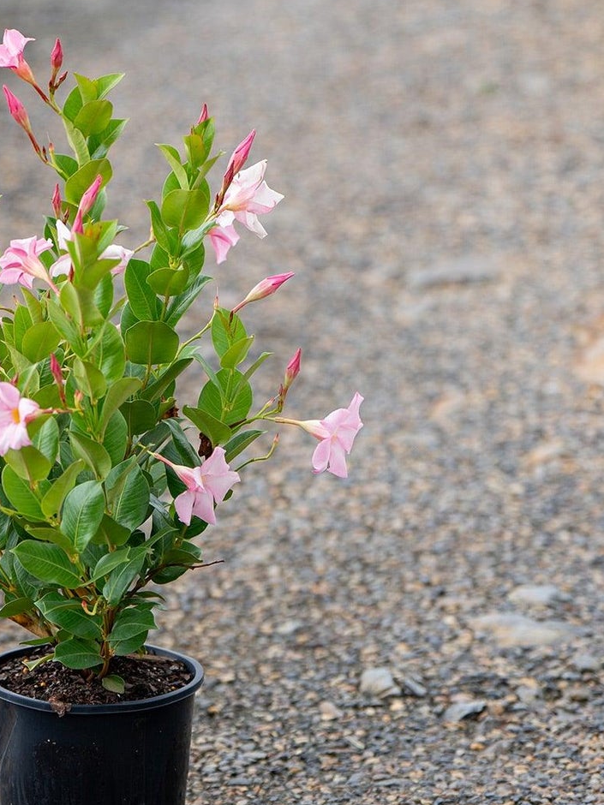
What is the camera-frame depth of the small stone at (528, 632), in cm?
356.1
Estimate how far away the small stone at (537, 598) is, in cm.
373.2
